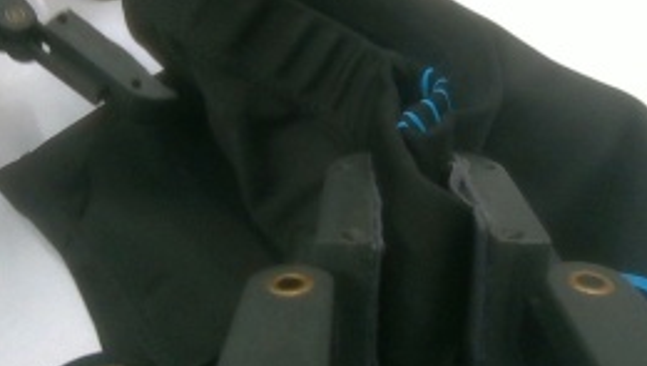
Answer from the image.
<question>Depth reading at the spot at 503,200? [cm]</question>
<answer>8.3 cm</answer>
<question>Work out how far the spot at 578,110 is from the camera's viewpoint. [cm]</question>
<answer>16.0 cm</answer>
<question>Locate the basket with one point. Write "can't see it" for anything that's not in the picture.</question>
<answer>can't see it</answer>
